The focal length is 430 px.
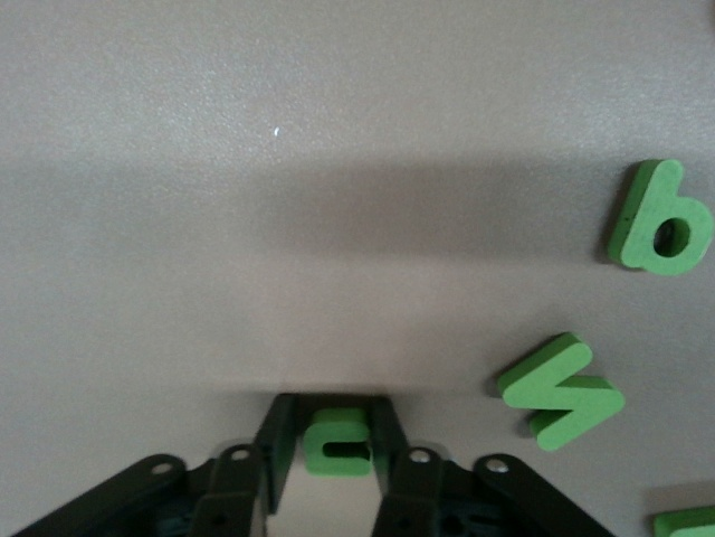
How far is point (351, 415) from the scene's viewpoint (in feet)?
0.498

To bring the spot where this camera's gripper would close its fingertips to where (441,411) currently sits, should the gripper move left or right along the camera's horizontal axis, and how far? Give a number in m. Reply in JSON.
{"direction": "right", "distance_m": 0.039}

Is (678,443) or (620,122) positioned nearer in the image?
(620,122)

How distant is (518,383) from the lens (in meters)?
0.141

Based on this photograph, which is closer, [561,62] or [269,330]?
[561,62]

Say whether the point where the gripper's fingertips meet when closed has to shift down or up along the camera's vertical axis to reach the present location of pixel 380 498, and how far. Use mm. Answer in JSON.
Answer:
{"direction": "down", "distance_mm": 24}

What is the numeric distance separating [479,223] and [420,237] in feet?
0.063

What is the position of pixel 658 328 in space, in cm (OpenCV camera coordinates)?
(10.0, 1.8, 14.4)

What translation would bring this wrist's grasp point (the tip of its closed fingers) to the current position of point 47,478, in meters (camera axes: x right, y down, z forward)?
(-0.113, 0.018, 0.005)

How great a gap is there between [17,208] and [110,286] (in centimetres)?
3.9

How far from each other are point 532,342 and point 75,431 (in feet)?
0.564

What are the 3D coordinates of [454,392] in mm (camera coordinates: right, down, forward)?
(33, 42, 152)

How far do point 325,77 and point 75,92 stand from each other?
0.079 metres

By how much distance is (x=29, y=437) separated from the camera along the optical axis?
0.165m

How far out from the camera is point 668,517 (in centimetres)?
15.8

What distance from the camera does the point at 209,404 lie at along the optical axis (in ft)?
0.519

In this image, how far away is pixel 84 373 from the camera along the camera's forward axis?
15.7 cm

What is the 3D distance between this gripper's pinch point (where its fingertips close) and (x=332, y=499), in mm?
25

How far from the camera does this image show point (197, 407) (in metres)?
0.159

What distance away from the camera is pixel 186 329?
0.497ft

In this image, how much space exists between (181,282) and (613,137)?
14.6cm

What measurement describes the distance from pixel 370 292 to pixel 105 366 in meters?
0.101

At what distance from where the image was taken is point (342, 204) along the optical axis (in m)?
0.139

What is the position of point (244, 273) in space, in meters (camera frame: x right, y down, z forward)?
(-0.039, 0.000, 0.146)
